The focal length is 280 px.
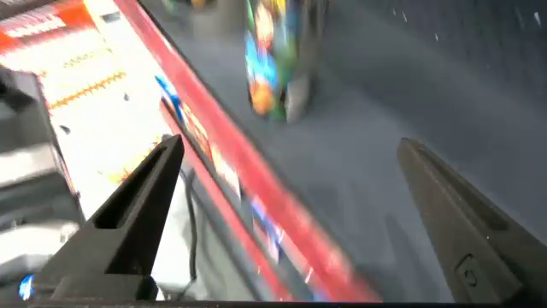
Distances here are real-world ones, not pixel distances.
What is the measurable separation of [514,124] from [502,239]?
12.95 inches

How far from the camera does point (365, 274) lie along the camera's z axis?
0.223 meters

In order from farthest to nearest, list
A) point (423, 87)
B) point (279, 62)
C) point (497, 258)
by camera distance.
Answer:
point (423, 87) → point (279, 62) → point (497, 258)

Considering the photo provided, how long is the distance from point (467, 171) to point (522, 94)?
14.8 cm

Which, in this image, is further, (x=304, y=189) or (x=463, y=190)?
(x=304, y=189)

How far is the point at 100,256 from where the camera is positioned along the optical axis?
6.8 cm

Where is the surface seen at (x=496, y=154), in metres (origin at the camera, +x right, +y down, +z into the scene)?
(0.233, 0.000, 0.289)

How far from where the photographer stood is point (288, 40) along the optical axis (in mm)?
245

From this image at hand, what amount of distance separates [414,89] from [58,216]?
1.579 ft

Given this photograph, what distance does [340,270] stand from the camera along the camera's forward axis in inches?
9.01

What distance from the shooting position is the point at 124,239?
73 millimetres

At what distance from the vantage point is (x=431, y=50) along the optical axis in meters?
0.394

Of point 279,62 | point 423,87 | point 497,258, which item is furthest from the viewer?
point 423,87

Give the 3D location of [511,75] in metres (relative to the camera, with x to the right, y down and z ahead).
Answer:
(0.287, -0.094, 0.333)

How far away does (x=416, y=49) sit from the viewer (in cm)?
39.9

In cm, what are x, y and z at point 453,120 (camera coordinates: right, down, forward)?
(20.7, -3.9, 31.8)

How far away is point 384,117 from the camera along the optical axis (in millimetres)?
321

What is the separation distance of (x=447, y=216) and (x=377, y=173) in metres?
0.194

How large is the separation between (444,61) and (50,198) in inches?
22.18

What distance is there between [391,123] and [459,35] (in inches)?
6.53

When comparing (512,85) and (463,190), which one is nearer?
(463,190)

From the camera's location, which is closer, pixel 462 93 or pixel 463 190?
pixel 463 190

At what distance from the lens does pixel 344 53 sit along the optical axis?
392 mm
